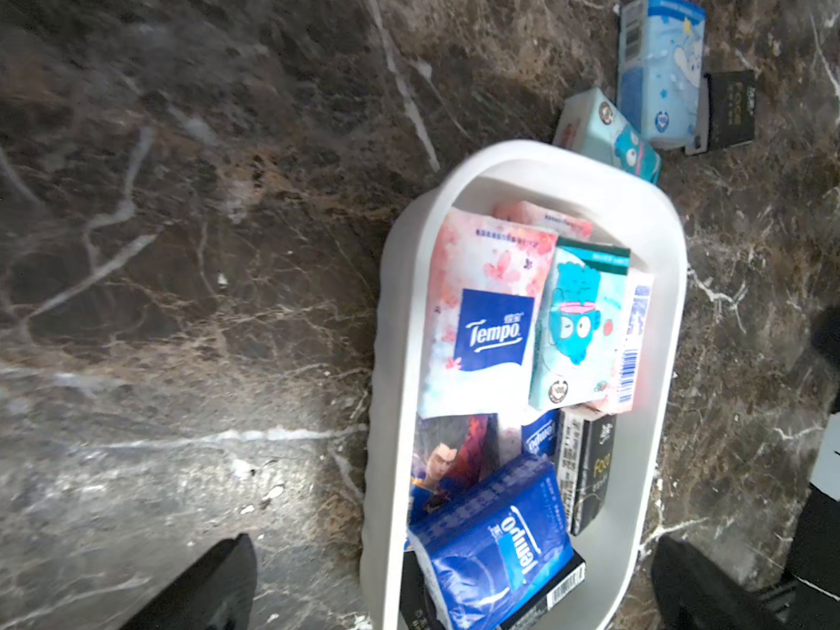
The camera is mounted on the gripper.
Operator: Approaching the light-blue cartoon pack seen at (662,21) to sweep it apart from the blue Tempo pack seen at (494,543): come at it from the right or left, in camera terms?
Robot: Left
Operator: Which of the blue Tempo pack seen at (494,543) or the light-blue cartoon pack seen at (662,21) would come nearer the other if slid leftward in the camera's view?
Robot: The light-blue cartoon pack
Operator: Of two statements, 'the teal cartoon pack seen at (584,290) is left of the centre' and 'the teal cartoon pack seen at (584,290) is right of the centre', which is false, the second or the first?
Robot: The first
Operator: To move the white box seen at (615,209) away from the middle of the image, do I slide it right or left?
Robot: Right
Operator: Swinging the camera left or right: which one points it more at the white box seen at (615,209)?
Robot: Right
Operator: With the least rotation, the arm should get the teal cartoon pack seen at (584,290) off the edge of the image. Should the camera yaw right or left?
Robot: Left
